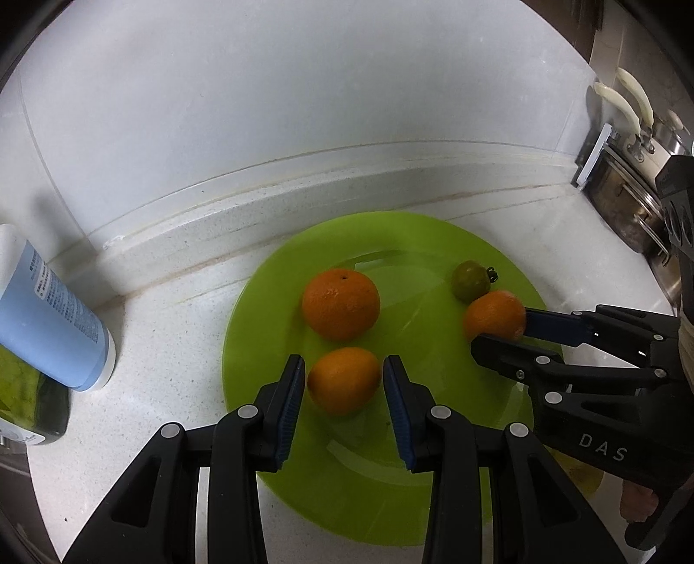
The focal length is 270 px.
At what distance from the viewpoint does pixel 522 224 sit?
251mm

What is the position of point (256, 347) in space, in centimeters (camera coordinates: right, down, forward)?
(-4.8, 2.9, 14.0)

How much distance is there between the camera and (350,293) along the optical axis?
0.451ft

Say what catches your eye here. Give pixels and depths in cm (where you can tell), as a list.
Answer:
- rack (596, 156)
- green plate (347, 499): 10.0 cm
- small green fruit (472, 281): 16.4 cm
- green dish-soap bottle (22, 399)

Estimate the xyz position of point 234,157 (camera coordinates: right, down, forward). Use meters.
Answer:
(-0.074, -0.093, 0.153)

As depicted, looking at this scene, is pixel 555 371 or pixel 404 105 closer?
pixel 555 371

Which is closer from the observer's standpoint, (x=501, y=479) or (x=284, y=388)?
(x=501, y=479)

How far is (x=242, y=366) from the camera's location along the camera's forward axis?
132 millimetres

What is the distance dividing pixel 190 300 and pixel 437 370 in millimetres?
178

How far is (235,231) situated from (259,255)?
0.092 feet

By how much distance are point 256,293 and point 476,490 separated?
0.148 metres

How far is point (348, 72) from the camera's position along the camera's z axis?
132 mm

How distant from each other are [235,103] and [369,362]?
16.7 centimetres

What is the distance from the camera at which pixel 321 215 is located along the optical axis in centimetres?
21.1

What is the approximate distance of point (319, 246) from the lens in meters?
0.184

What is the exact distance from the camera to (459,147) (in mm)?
222

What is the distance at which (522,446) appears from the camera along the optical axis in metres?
0.055

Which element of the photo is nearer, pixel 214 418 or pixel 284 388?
pixel 284 388
